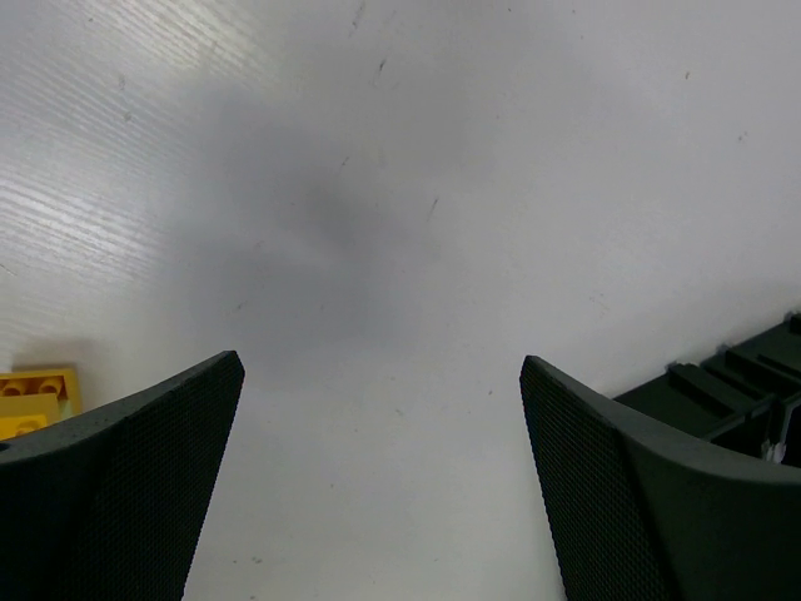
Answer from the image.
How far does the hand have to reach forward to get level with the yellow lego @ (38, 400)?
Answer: 0.030 metres.
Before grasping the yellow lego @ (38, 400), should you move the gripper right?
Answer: no
